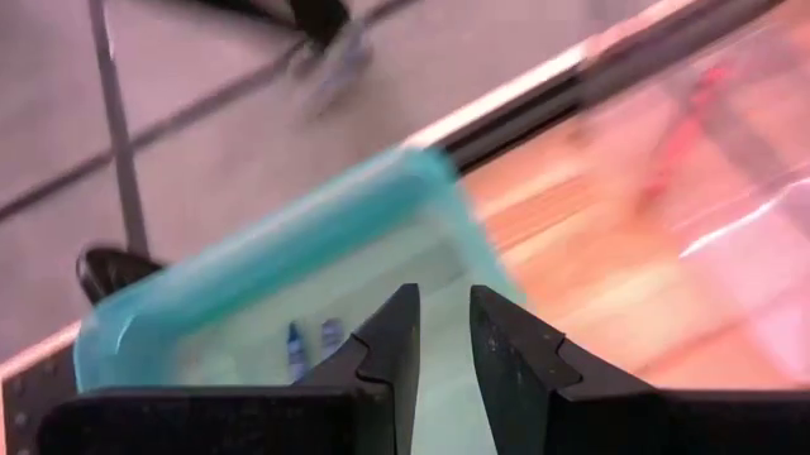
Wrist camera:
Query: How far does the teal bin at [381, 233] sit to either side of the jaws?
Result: left by 27 mm
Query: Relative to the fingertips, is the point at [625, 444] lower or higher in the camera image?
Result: lower
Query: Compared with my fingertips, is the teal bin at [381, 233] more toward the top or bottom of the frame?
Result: top
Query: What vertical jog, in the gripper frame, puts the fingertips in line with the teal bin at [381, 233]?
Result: down by 29 mm
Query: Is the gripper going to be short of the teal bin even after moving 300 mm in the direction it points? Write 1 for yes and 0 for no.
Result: 0
